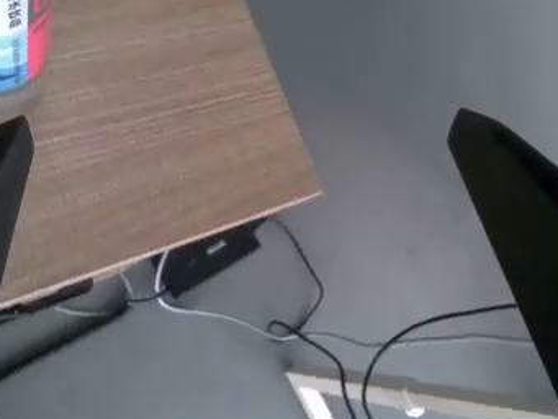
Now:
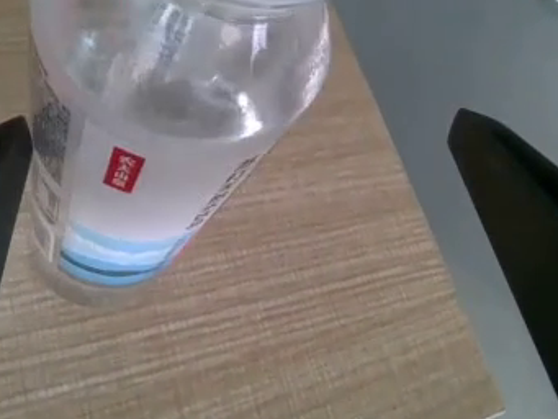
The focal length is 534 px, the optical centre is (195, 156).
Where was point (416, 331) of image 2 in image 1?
[253, 138]
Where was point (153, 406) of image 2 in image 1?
[42, 194]
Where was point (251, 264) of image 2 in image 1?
[118, 93]
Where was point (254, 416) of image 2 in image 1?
[121, 199]
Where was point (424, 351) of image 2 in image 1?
[259, 152]
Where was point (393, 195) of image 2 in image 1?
[241, 38]
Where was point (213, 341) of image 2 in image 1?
[88, 149]
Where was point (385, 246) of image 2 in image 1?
[231, 77]
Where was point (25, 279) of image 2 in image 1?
out of view
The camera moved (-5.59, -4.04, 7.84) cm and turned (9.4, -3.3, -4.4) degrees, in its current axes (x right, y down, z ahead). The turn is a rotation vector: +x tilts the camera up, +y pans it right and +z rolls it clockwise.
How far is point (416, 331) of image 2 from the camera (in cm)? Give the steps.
In image 1: (253, 138)
Lens distortion: small
Without the rotation = (253, 138) rotated by (-9.4, 3.3, 4.4) degrees = (283, 232)
Disparity in x = 283 - 416 = -133 px
Pixels from centre = 283 - 195 = 88 px
Depth = (focal length · move right - pixels from centre · move ahead) / disparity = (534 · (-5.59) - 88 · 7.84) / (-133) = (-2985.06 - 689.92) / (-133) = -3674.98 / (-133) = 27.6 cm
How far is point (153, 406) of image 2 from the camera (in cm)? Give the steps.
In image 1: (42, 194)
Lens distortion: small
Without the rotation = (42, 194) rotated by (-9.4, 3.3, 4.4) degrees = (66, 272)
Disparity in y = 272 - 406 = -134 px
Pixels from centre = 272 - 156 = 116 px
Depth = (focal length · move down - pixels from centre · move ahead) / disparity = (534 · (-4.04) - 116 · 7.84) / (-134) = (-2157.36 - 909.44) / (-134) = -3066.8 / (-134) = 22.9 cm
